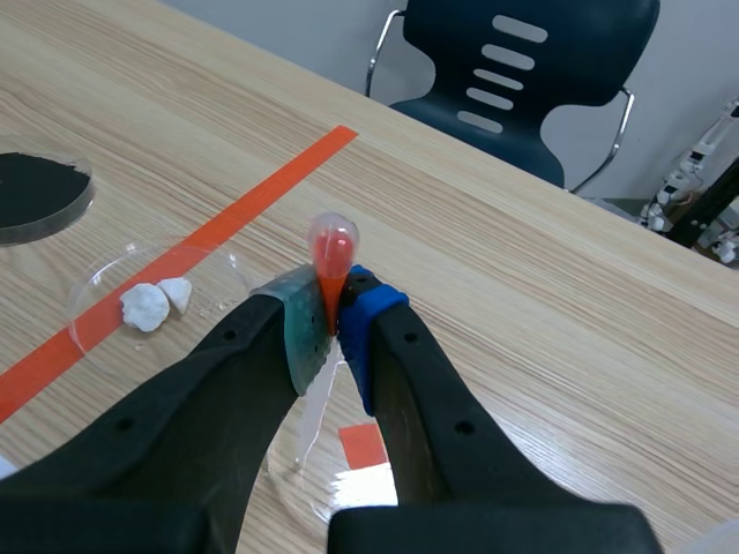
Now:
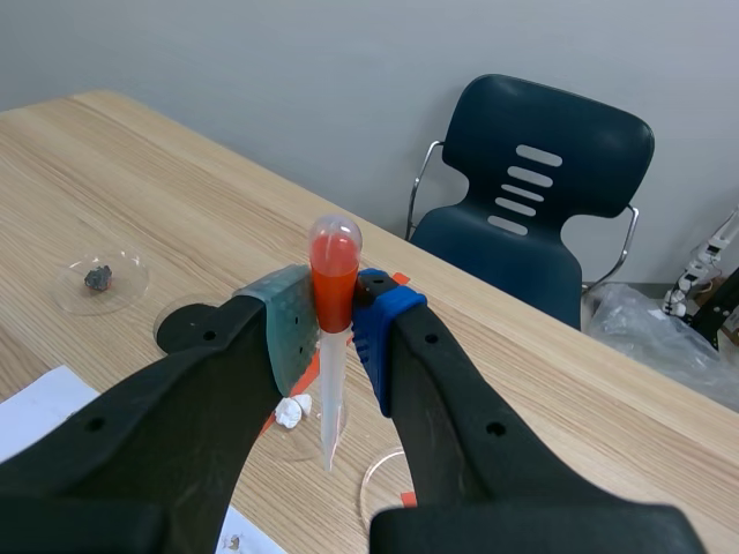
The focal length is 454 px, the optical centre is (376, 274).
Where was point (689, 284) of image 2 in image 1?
[668, 197]
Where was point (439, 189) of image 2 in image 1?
[400, 79]
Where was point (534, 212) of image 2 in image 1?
[511, 105]
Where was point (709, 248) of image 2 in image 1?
[692, 155]
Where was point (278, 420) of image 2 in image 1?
[133, 317]
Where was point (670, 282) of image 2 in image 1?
[646, 197]
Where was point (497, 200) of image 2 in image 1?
[468, 91]
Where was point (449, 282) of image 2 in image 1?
[415, 140]
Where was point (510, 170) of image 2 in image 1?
[485, 49]
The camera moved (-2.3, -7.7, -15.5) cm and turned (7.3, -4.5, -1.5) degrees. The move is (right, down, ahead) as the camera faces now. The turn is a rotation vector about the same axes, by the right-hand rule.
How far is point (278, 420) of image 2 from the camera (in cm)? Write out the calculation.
Same point in image 1: (133, 317)
Lens distortion: small
Corrected for the turn = (133, 317) rotated by (-7.3, 4.5, 1.5) degrees = (171, 368)
Shift in x = 171 - 278 = -107 px
Pixels from centre = 171 - 376 = -205 px
Depth = (focal length * move right - pixels from centre * move ahead) / shift = (454 * (-2.3) - (-205) * (-15.5)) / (-107) = (-1044.2 - 3177.5) / (-107) = -4221.7 / (-107) = 39.5 cm
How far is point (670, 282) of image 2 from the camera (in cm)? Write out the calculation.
Same point in image 1: (646, 197)
Lens distortion: small
Corrected for the turn = (646, 197) rotated by (-7.3, 4.5, 1.5) degrees = (694, 261)
Shift in x = 694 - 670 = 24 px
Pixels from centre = 694 - 376 = 318 px
Depth = (focal length * move right - pixels from centre * move ahead) / shift = (454 * (-2.3) - 318 * (-15.5)) / 24 = (-1044.2 - (-4929)) / 24 = 3884.8 / 24 = 161.9 cm
